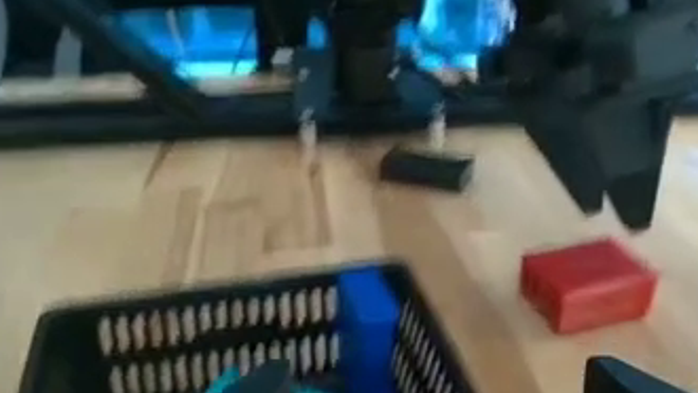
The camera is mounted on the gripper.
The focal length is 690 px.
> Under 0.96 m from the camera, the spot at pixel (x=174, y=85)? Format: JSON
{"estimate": true}
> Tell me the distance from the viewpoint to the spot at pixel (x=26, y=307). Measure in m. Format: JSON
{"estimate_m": 0.371}
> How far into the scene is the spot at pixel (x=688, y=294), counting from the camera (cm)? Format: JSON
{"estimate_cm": 36.4}
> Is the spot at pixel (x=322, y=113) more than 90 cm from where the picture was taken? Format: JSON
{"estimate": false}
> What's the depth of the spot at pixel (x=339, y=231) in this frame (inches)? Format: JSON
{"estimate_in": 17.2}
